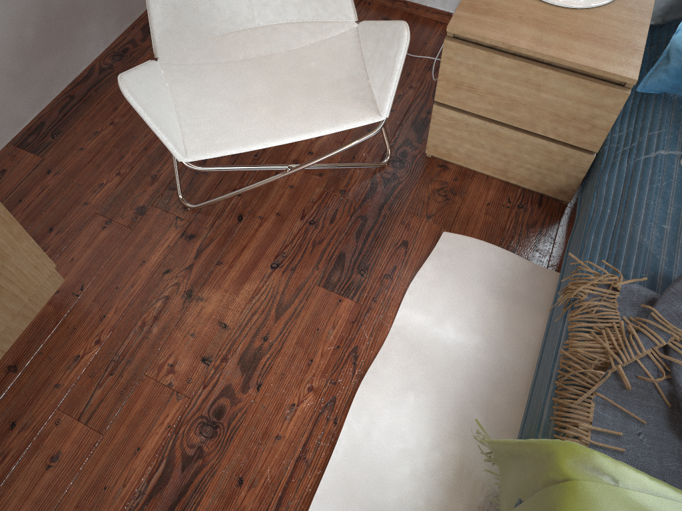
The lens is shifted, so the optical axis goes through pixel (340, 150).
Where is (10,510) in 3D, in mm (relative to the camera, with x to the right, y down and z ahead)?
(-691, 752, 1214)

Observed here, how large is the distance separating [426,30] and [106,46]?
3.79 feet

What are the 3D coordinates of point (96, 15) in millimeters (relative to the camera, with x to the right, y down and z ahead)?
(-835, -461, 1988)

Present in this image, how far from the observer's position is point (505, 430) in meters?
1.29

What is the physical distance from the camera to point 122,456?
127 cm

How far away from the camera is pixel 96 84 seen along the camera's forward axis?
1971 mm

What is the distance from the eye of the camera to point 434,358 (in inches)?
54.2

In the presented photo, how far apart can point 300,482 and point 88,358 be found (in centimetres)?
58

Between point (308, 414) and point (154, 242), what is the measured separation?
2.04 feet

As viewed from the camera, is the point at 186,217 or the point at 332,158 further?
the point at 332,158

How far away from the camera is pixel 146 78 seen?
1.43m

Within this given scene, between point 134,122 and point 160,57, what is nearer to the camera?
point 160,57

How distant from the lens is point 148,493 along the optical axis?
1228 mm

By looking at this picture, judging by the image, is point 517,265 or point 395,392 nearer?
point 395,392

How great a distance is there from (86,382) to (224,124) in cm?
69

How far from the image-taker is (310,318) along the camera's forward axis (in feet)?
4.79

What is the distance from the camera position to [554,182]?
1.58 meters

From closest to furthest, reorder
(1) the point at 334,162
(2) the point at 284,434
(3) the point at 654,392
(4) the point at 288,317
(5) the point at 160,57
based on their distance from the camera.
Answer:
(3) the point at 654,392 → (2) the point at 284,434 → (4) the point at 288,317 → (5) the point at 160,57 → (1) the point at 334,162

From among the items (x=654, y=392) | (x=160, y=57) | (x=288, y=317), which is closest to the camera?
(x=654, y=392)

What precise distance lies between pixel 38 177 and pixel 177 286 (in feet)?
1.94

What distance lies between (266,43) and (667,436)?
1.31 m

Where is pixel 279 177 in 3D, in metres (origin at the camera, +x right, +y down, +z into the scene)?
(-0.16, 0.07, 1.54)

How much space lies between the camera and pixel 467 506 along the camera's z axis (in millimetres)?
1196
